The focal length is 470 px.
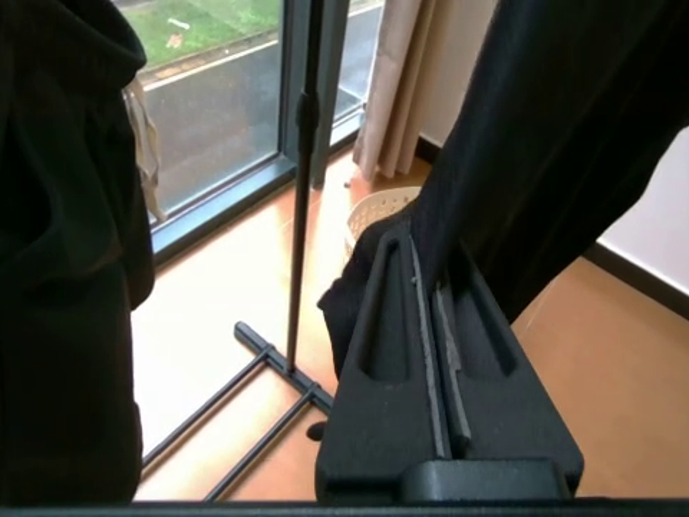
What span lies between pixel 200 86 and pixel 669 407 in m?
1.577

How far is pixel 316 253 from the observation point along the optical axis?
4.859 feet

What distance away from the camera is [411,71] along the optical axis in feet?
4.590

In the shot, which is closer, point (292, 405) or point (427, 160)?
point (292, 405)

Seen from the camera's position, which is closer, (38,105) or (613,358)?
(38,105)

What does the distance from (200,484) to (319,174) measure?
40.04 inches

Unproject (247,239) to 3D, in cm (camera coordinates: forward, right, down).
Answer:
(149.4, -30.0, -6.2)

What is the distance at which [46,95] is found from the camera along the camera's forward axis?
0.268 m

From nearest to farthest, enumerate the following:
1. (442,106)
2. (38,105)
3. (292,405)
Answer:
(38,105), (292,405), (442,106)

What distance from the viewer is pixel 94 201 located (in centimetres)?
29.5

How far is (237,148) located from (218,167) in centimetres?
8.4

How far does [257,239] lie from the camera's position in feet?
4.918

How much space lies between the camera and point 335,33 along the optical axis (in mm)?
1270

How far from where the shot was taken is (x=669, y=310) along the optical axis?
1477mm

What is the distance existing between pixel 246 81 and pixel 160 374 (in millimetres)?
834

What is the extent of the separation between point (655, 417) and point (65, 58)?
1.504m

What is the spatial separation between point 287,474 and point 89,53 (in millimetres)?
968

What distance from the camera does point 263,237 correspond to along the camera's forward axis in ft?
4.945

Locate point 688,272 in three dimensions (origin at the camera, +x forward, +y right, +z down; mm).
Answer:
(1391, 1099, 43)

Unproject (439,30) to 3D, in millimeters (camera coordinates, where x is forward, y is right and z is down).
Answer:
(1357, 284, -676)

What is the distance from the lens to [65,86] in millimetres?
288

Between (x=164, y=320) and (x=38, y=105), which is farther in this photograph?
(x=164, y=320)

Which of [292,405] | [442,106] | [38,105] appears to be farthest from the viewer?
[442,106]
